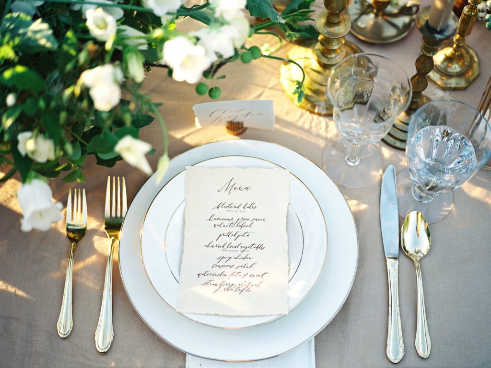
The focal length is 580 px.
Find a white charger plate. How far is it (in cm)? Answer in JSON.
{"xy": [269, 331], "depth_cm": 67.2}
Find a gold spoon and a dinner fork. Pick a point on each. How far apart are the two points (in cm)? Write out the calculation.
Gold spoon: pixel (416, 252), depth: about 72.9 cm
Dinner fork: pixel (114, 237), depth: about 74.3 cm
Offset in the image plane: about 38.2 cm
Depth offset = 74.3 - 72.9 = 1.4 cm
Straight-line distance = sqrt(offset in the image plane^2 + depth offset^2) = sqrt(38.2^2 + 1.4^2) = 38.2 cm
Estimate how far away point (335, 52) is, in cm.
83.1
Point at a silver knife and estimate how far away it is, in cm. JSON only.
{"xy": [391, 262], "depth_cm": 72.3}
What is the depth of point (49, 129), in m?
0.54
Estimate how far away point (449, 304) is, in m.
0.71
